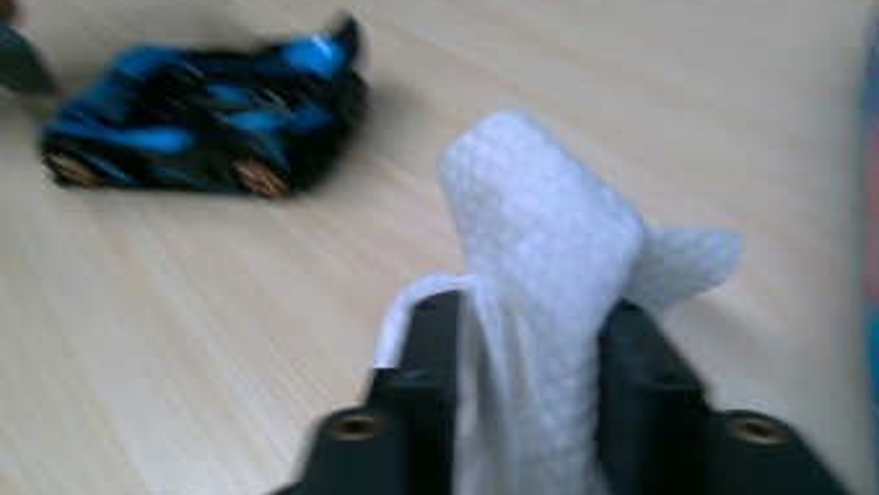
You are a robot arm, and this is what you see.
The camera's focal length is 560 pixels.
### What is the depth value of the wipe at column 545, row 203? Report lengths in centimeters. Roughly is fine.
It's roughly 10 cm from the lens.

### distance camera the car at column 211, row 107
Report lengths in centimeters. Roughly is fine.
That's 20 cm.

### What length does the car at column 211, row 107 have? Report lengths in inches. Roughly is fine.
I'd guess 5 in.

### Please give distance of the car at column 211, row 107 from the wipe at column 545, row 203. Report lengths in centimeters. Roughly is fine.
Looks like 16 cm.

